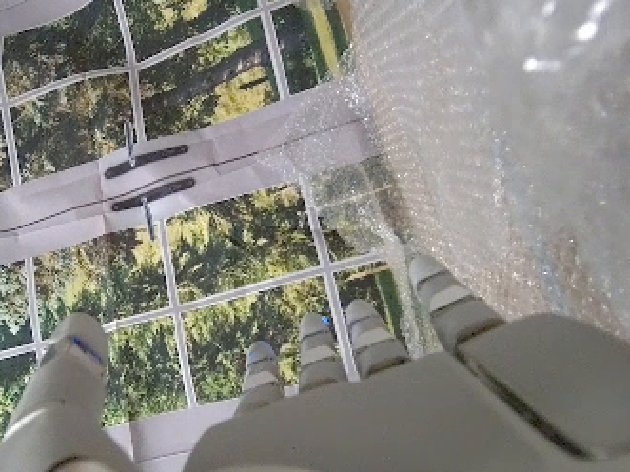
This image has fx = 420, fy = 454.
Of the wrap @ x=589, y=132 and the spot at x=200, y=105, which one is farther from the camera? That's the spot at x=200, y=105.
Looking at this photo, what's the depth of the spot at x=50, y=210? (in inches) Somewhere near 21.3 inches.
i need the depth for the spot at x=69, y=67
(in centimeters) Close to 57.7 centimeters.
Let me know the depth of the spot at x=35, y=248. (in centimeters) That's 52.9 centimeters.
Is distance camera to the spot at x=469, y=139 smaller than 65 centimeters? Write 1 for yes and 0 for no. 1
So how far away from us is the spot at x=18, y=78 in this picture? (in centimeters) It's 57.2 centimeters away.
